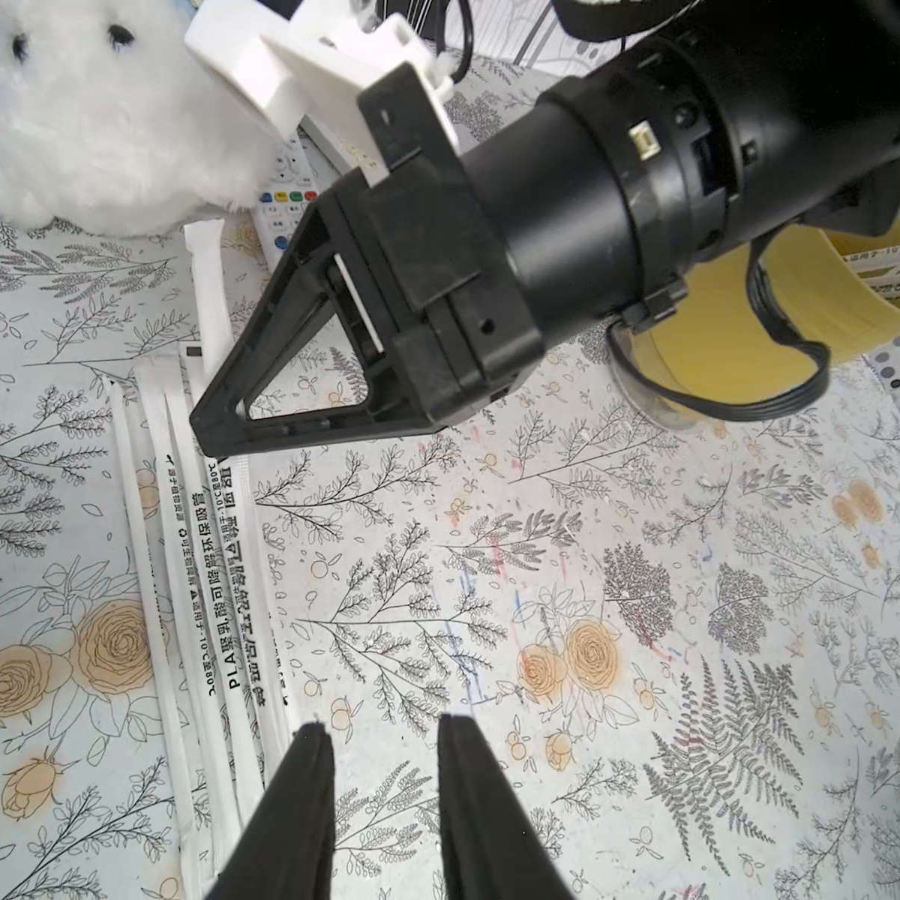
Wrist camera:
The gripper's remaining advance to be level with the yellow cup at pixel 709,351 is 26.7 centimetres.
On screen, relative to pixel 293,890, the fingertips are higher.
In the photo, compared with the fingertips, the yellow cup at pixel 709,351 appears higher.
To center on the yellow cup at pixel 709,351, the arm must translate right.
